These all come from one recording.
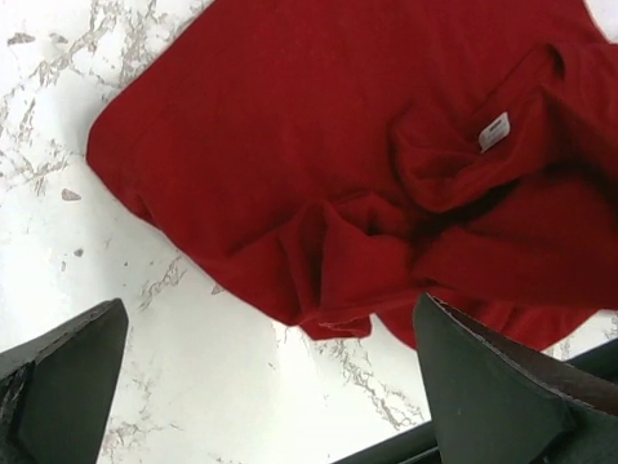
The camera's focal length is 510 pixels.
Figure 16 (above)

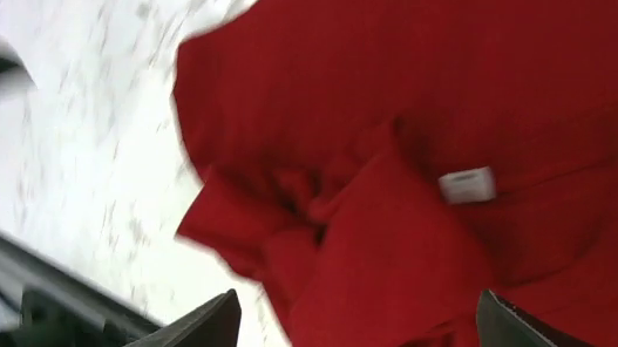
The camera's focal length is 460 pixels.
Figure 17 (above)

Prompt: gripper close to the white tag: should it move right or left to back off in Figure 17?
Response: left

